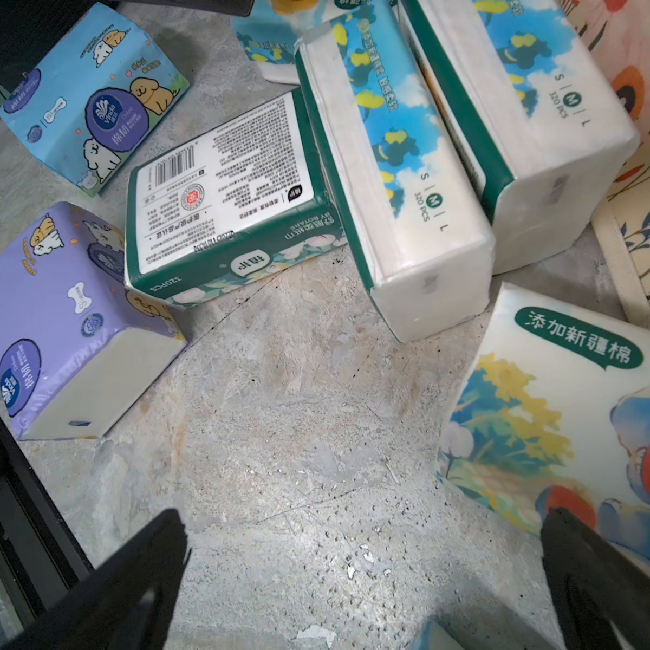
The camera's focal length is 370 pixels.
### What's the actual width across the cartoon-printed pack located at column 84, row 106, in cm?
12.9 cm wide.

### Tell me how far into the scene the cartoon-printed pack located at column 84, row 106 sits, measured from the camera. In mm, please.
294 mm from the camera.

